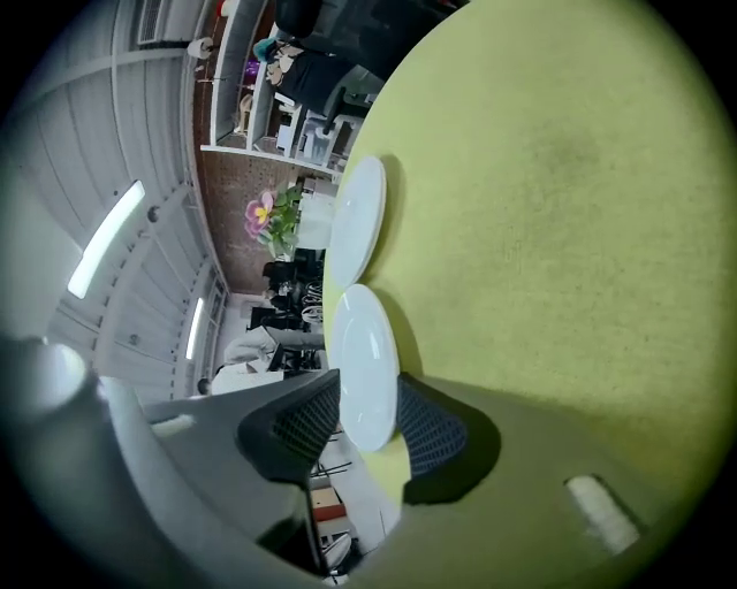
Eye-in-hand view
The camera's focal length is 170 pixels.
<question>Who's closer to the camera, the spot at 419,316 or the spot at 267,296?</question>
<answer>The spot at 419,316</answer>
<question>Hey, which is nearer the camera, the spot at 287,224 or the spot at 304,153?</question>
<answer>The spot at 287,224</answer>
<question>Tell me the distance from the camera to the spot at 478,367.</question>
<answer>2.4 inches</answer>
<question>Tell me: the spot at 431,365 or the spot at 223,205, which is nearer the camera?</question>
<answer>The spot at 431,365</answer>
